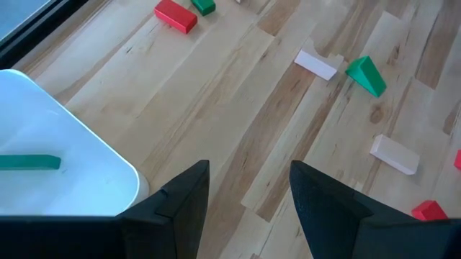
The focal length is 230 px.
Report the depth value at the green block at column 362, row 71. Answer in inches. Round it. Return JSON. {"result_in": 14}
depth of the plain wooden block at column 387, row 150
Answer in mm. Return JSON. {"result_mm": 321}
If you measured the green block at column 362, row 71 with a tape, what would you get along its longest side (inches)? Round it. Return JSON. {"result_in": 3}
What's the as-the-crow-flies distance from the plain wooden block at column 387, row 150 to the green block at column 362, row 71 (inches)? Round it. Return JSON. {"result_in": 5}
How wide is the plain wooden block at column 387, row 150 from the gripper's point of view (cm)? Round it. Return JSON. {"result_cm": 3}
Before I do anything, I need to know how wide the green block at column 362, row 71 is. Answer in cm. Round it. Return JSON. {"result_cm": 3}
